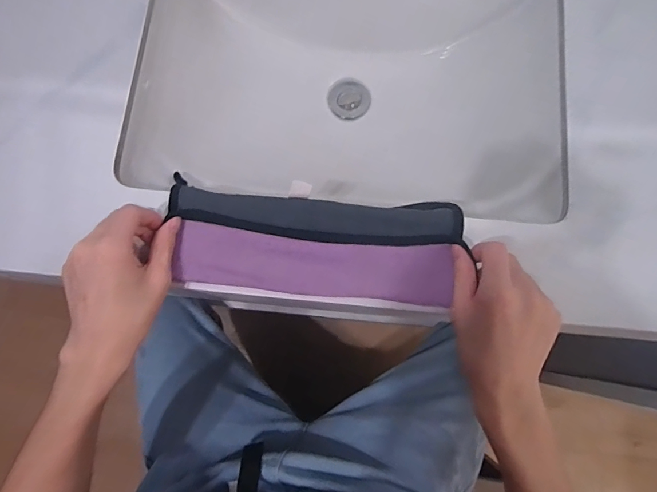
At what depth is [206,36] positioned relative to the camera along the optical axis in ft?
1.618

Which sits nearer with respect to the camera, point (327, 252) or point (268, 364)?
point (327, 252)

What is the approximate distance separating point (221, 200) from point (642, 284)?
1.316 ft

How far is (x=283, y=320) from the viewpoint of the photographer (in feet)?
4.086

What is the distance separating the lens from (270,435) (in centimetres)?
58.3

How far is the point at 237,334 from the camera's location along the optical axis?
1206 millimetres

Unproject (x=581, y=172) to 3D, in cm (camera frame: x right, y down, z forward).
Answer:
(24.5, -7.1, 39.2)

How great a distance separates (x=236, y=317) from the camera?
1223mm

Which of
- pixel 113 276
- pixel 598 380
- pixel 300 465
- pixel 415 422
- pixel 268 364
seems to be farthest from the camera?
pixel 268 364

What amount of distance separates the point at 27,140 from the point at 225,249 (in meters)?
0.228

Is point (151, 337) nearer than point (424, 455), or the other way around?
point (424, 455)

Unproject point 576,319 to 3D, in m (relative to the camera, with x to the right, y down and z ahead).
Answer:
(0.215, 0.064, 0.352)

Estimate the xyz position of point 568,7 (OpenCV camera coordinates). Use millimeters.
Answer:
(254, -252, 428)

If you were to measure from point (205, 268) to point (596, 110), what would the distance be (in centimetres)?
40.9

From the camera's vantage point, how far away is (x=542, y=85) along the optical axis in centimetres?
45.1

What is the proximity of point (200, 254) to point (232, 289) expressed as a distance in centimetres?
4.3

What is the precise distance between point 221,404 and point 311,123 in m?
0.432

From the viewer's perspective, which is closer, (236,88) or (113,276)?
(113,276)

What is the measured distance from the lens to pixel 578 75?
409mm

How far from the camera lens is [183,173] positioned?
0.469 metres

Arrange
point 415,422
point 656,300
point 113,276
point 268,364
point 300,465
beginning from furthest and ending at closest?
point 268,364
point 415,422
point 300,465
point 656,300
point 113,276

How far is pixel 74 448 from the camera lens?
1.111ft

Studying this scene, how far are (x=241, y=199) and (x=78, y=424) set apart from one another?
238 mm
